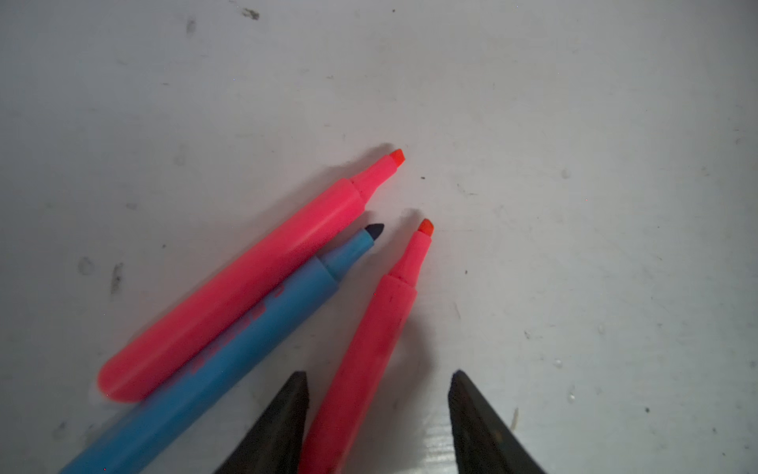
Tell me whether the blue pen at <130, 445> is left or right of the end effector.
left
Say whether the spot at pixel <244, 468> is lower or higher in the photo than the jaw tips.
lower
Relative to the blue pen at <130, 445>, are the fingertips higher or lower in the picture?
higher
